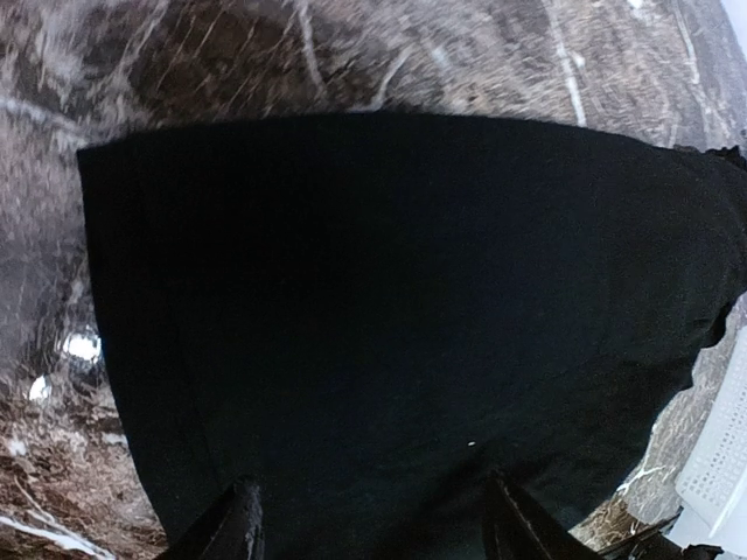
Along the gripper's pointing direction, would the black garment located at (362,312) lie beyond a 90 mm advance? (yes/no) no
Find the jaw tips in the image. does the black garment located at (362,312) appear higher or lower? higher
